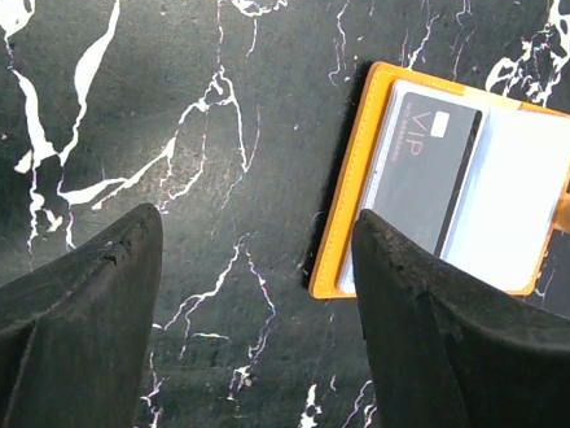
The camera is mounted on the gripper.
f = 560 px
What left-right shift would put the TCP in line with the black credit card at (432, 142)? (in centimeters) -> right 7.6 centimeters
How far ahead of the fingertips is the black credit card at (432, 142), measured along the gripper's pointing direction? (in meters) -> approx. 0.079 meters
